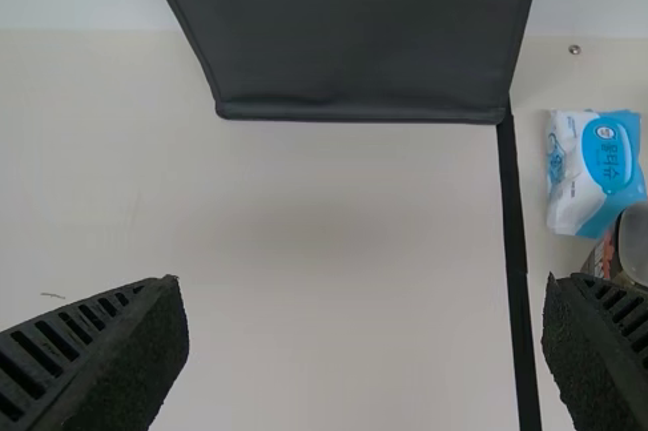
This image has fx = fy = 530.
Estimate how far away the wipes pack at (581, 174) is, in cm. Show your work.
Physical size ≈ 8.8 cm
Edges: (546, 174), (643, 174)
Apparent size = 643 - 546 = 97 px
Depth = focal length × physical size / apparent size = 530 × 8.8 / 97 = 48.1 cm
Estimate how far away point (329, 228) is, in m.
0.492
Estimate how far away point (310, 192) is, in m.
0.508
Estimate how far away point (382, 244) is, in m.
0.485
